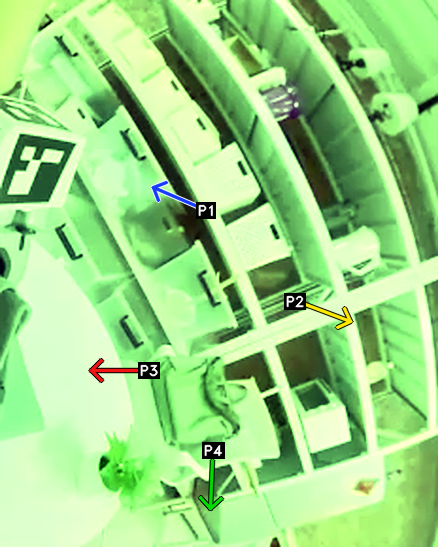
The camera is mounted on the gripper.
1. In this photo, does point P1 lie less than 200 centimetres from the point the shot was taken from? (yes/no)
yes
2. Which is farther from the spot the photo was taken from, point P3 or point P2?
point P2
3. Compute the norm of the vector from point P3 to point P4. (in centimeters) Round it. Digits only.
140
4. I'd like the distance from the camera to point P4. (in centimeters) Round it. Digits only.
125
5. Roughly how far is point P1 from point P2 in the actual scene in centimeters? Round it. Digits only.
111
